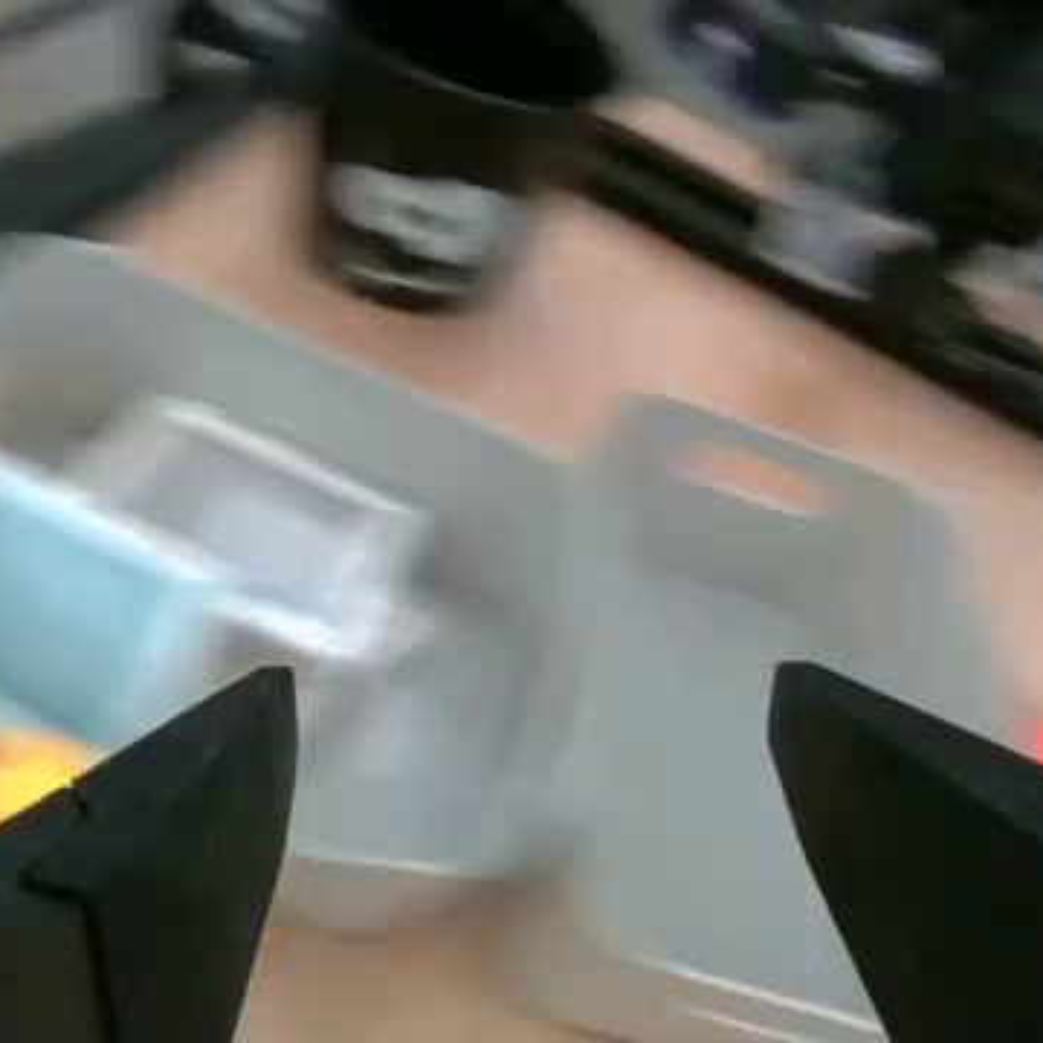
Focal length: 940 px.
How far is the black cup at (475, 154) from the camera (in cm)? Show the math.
Real size: about 10.6 cm
Endpoints: (320, 148), (566, 158)
Apparent size = sqrt((566 - 320)^2 + (158 - 148)^2) = 246 px
Distance = focal length * real size / apparent size = 940 * 10.6 / 246 = 40.5 cm
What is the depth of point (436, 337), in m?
0.431
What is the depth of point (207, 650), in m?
0.264
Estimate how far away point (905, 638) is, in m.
0.347
